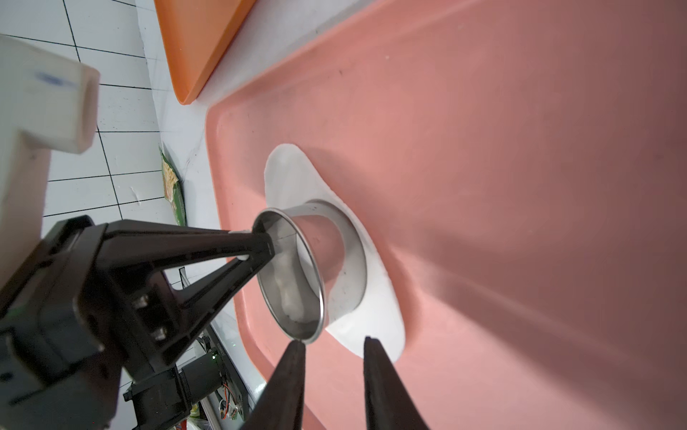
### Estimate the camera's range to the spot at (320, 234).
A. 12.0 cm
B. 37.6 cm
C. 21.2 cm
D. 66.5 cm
A. 12.0 cm

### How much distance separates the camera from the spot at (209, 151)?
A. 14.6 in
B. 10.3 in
B. 10.3 in

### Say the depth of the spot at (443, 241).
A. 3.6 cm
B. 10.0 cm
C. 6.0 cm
B. 10.0 cm

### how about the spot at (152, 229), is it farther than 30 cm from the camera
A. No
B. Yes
A. No

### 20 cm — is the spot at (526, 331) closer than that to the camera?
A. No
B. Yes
B. Yes

